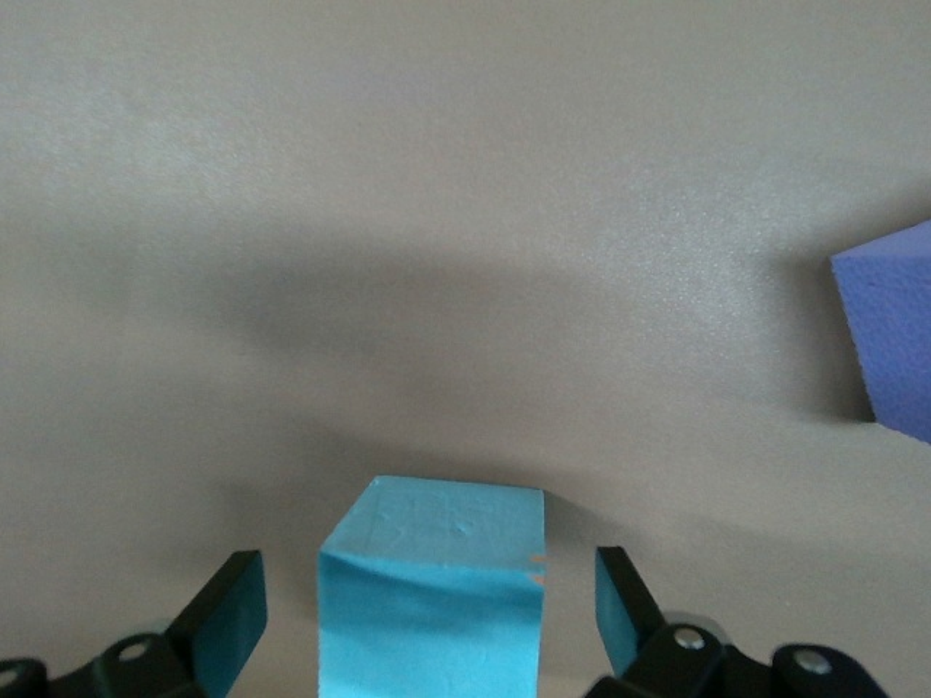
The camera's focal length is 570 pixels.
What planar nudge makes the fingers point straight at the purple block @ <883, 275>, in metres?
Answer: 0.122 to the right / 0.081 up
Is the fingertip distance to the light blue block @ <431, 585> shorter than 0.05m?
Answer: yes
